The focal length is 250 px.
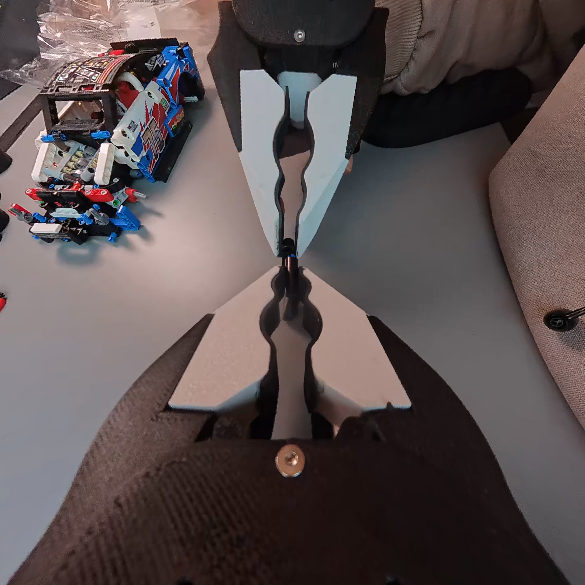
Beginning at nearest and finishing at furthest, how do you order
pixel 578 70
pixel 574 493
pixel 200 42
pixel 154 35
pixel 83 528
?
pixel 83 528 < pixel 574 493 < pixel 578 70 < pixel 154 35 < pixel 200 42

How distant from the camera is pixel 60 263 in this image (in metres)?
0.224

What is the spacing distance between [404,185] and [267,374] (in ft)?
0.732

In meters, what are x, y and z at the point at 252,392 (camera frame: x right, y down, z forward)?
(-0.011, 0.028, 0.068)

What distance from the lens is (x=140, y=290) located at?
0.203m

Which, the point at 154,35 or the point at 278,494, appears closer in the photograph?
the point at 278,494

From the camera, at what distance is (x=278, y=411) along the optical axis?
15.3 cm

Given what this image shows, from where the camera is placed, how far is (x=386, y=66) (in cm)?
21.3

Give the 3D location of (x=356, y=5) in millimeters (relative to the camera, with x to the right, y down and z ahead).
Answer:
(32, -143, 122)

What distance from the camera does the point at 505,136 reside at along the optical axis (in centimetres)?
23.8

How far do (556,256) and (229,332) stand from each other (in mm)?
189

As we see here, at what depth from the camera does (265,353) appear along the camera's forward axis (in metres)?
0.079

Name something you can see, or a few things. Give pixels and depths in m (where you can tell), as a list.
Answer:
- grey table (158, 300): 0.197 m
- black lego beam (289, 296)

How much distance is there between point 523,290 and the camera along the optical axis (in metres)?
0.159

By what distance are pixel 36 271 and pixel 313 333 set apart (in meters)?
0.270

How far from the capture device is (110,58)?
242mm

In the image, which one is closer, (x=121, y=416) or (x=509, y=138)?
(x=121, y=416)

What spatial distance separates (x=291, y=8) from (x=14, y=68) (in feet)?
1.789
